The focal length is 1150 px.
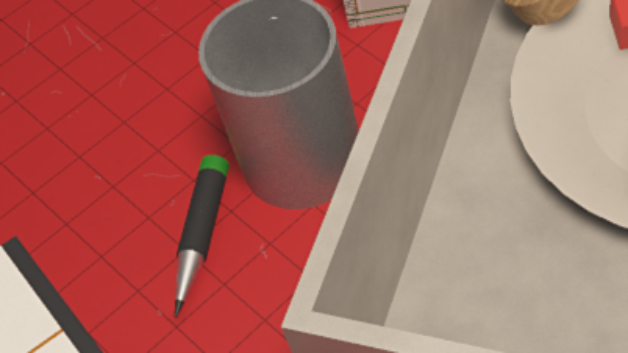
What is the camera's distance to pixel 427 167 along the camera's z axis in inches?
25.50

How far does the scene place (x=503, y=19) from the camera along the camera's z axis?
72.9 cm

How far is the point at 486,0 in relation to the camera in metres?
0.717

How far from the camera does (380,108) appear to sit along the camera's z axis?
555 mm

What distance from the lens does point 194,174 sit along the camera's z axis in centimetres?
70.4
